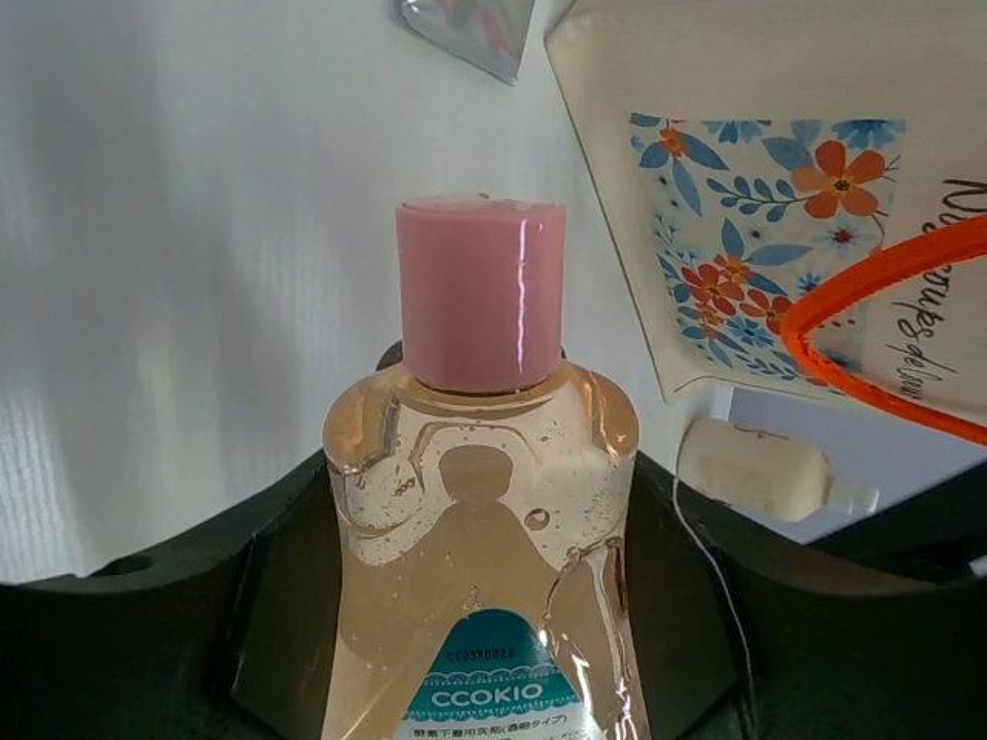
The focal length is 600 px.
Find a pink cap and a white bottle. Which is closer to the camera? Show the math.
Pink cap: pixel (481, 258), depth ≈ 9.7 cm
White bottle: pixel (773, 474), depth ≈ 54.5 cm
Depths: 9.7 < 54.5
Closer: pink cap
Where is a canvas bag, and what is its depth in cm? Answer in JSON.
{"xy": [773, 142], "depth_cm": 28.6}
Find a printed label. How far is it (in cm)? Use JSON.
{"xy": [495, 685], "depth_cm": 10.9}
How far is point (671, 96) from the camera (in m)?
0.297
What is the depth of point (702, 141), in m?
0.305
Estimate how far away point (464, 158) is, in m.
0.271
